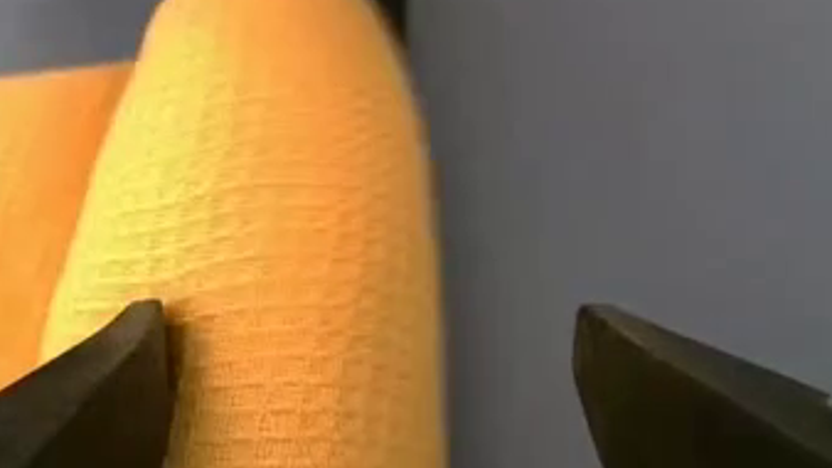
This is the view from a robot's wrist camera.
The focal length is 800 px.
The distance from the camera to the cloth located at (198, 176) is 11.7cm.
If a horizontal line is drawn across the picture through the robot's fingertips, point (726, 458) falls below it.
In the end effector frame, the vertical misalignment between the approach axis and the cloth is 2.2cm up.
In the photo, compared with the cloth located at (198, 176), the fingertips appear lower.
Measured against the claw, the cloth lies left.
